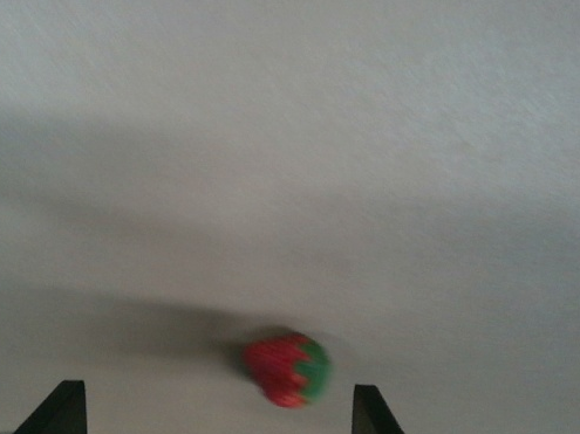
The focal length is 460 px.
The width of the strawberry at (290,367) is 3 centimeters.
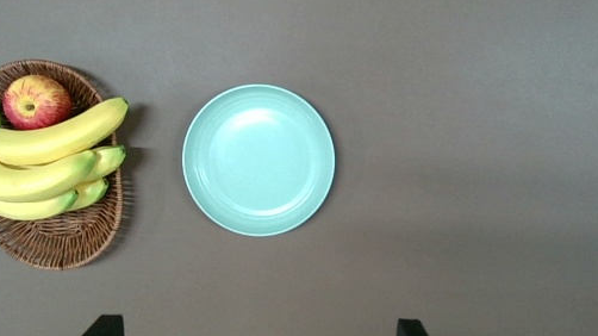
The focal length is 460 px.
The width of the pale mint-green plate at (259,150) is 20 centimeters.
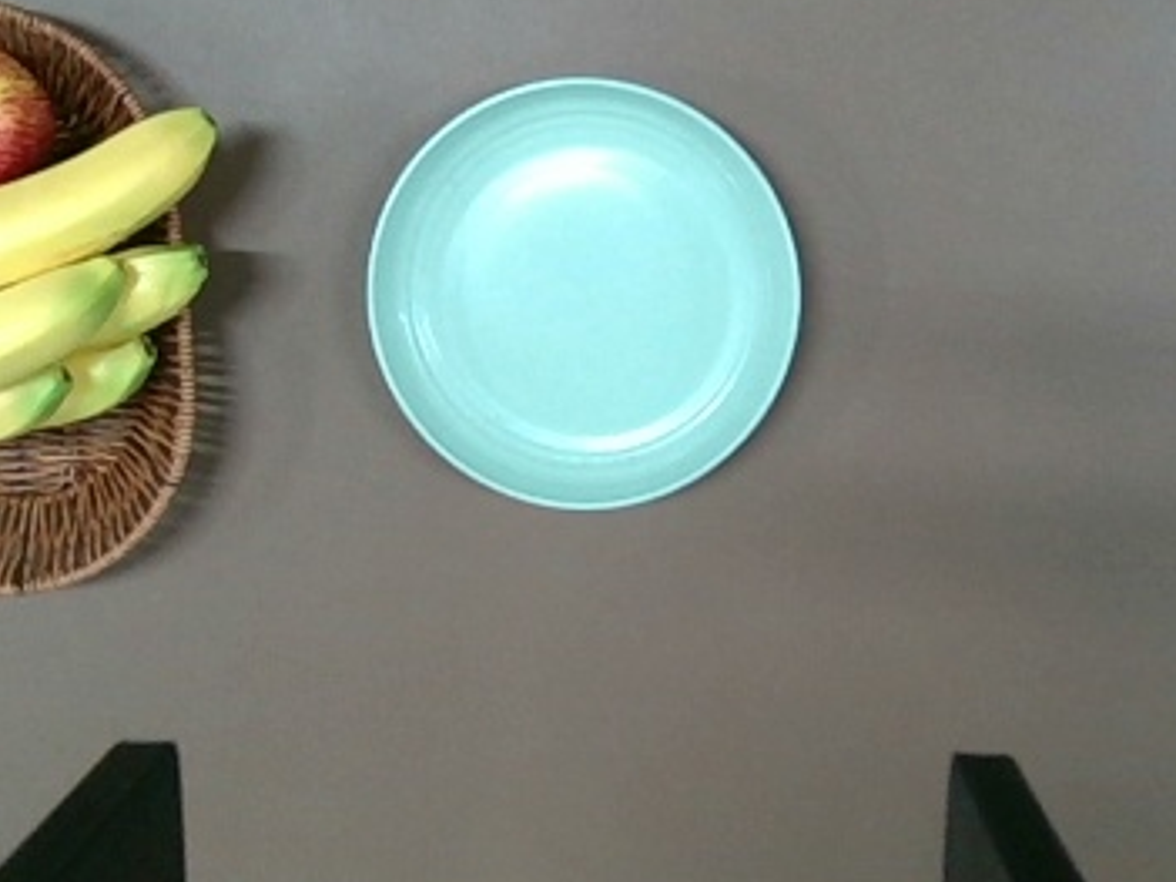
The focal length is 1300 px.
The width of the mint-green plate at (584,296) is 20 centimeters.
